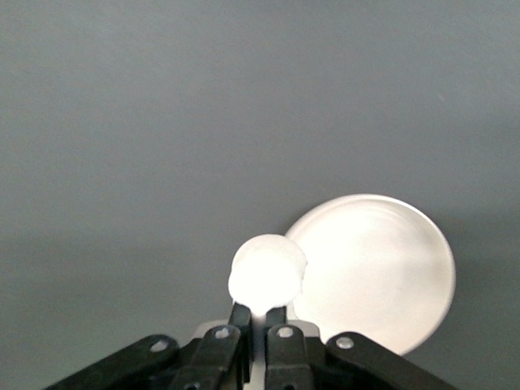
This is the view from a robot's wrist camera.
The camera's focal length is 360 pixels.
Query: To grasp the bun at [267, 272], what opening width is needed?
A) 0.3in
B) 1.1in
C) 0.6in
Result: B
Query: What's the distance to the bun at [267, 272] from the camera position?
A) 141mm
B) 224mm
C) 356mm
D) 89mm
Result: A
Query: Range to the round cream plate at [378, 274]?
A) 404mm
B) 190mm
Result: A
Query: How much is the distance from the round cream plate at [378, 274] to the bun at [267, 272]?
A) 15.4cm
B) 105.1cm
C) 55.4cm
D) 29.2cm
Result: D
